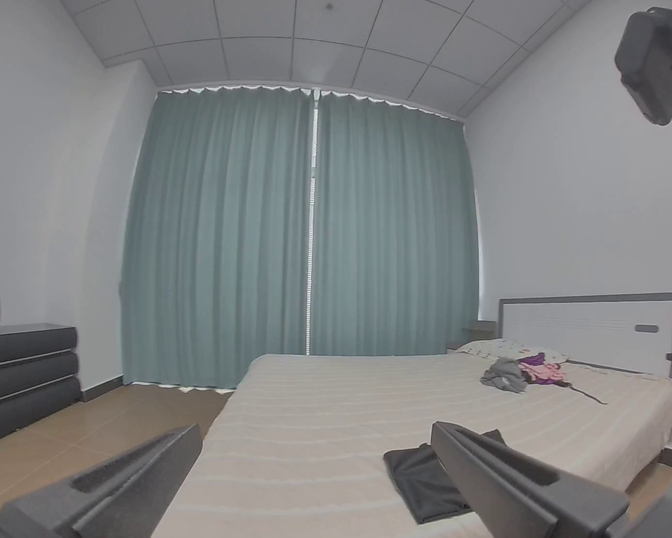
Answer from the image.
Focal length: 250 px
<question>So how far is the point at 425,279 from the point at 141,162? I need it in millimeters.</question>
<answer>Approximately 2829 millimeters.</answer>
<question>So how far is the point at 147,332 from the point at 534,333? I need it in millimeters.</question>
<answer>Approximately 3096 millimeters.</answer>
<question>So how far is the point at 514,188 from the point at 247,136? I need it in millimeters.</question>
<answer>Approximately 2383 millimeters.</answer>
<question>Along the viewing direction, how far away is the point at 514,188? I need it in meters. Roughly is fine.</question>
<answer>Approximately 1.93 meters.</answer>
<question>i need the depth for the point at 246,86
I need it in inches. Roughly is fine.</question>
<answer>Approximately 86 inches.</answer>
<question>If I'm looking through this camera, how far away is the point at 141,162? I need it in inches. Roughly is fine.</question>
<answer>Approximately 74 inches.</answer>
